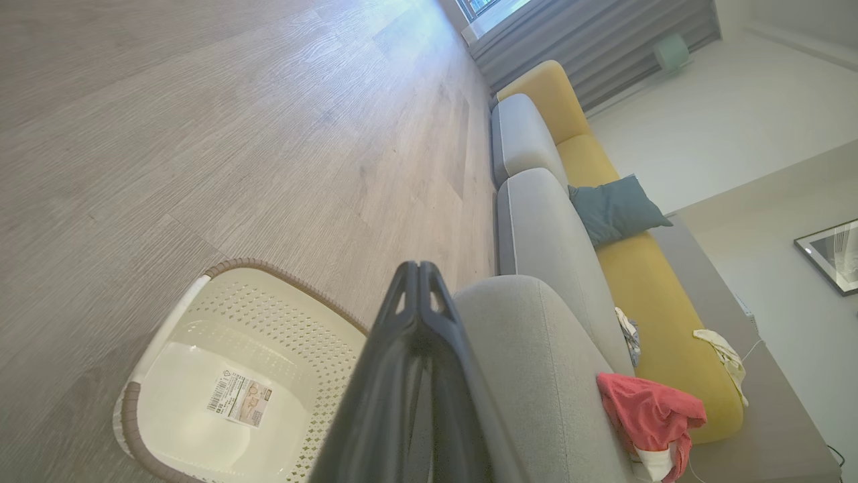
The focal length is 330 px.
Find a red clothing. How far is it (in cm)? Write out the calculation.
Position in the image: (653, 413)
Edges: (603, 406), (691, 445)
Size in the image = √((691 − 603)² + (445 − 406)²) = 96 px
Physical size ≈ 17.2 cm
Depth = focal length × physical size / size in the image = 330 × 17.2 / 96 = 59.1 cm
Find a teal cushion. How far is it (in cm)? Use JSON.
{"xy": [618, 212], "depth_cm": 182.9}
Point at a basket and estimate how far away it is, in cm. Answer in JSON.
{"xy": [228, 403], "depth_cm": 43.7}
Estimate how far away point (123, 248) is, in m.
0.420
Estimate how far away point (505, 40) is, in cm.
312.8
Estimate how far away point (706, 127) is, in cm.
233.6
